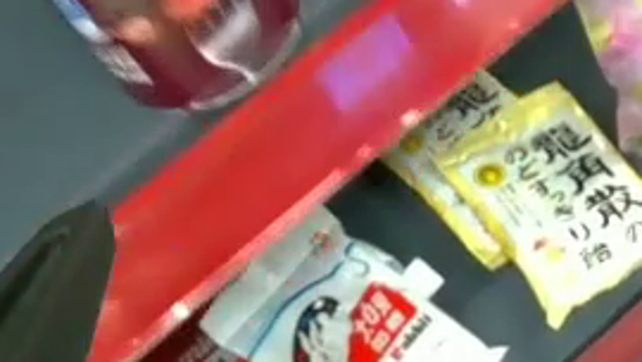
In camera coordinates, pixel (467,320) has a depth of 24.2 inches.
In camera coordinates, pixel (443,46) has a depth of 9.8 inches.
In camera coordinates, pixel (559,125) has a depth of 26.0 inches.
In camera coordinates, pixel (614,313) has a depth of 22.8 inches.
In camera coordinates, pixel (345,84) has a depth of 9.5 inches.
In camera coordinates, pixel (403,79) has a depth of 9.7 inches.
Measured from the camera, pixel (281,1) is 9.0 inches away.
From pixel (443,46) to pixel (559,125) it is 17.5 inches.
